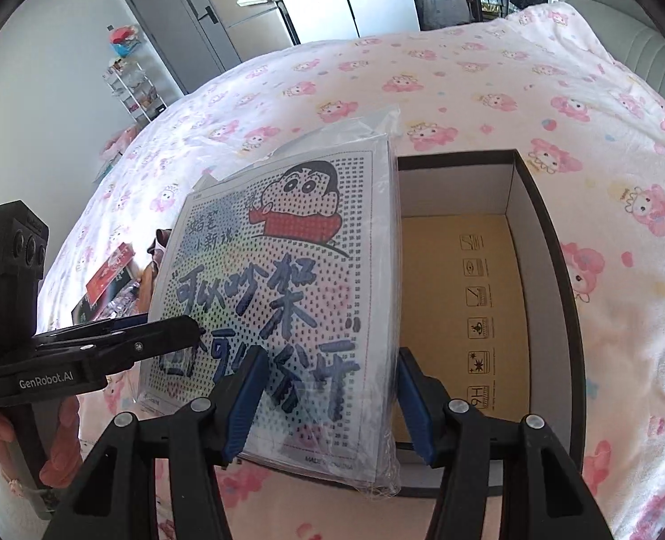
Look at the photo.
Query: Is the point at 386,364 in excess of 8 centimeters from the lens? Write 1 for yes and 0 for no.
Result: 1
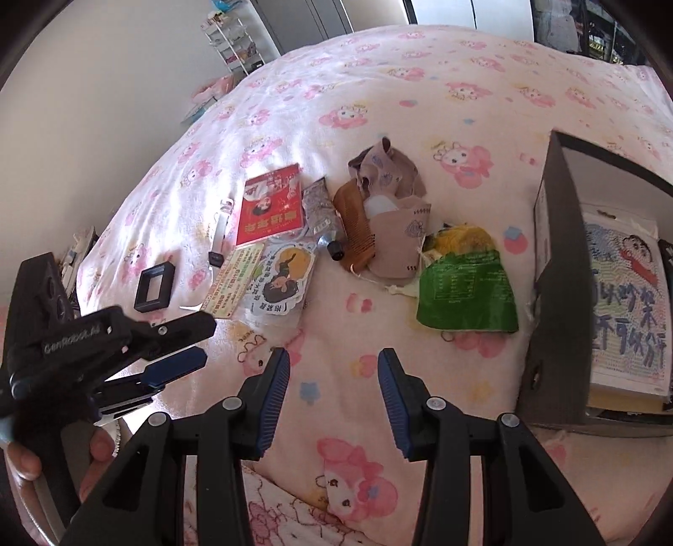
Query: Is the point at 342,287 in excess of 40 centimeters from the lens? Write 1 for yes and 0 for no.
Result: 0
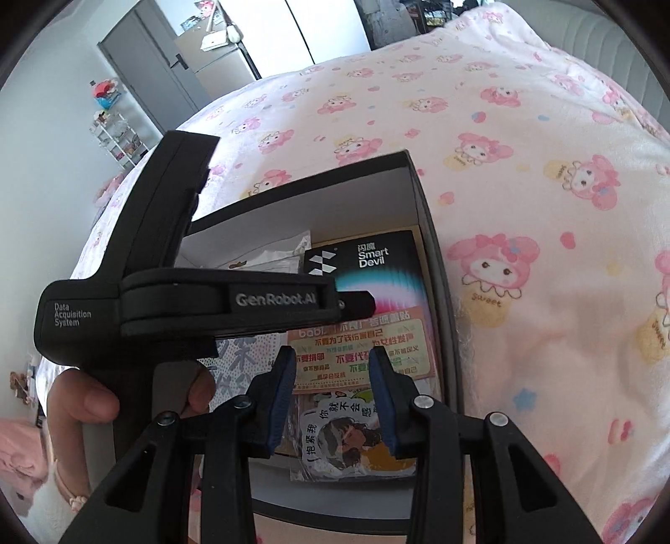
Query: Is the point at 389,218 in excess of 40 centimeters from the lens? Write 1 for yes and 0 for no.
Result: 0
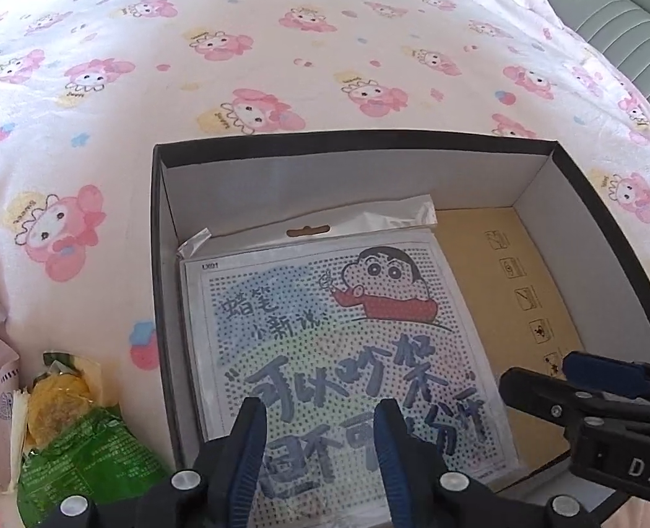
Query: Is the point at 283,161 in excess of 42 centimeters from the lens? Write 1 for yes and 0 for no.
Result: 0
